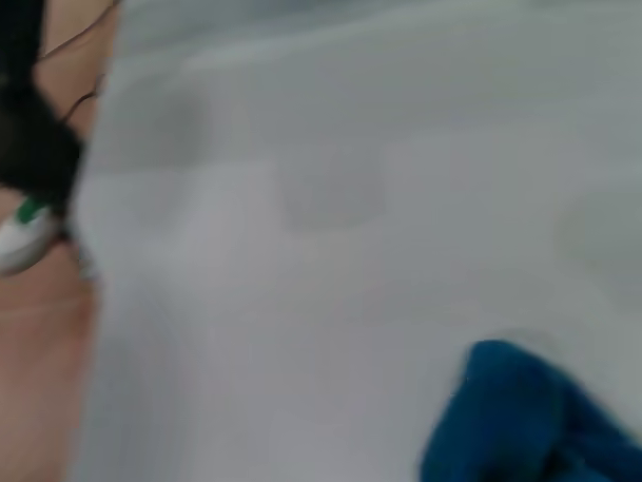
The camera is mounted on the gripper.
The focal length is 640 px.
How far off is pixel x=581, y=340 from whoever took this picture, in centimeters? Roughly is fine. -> It's 22 centimeters away.
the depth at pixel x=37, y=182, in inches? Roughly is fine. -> Depth: 40 inches.
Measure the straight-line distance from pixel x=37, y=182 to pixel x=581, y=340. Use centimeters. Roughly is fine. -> That's roughly 96 centimeters.
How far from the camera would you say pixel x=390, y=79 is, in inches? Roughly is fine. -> About 12 inches.
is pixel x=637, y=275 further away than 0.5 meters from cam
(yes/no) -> No.
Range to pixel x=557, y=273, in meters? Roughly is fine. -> Close to 0.23 meters.
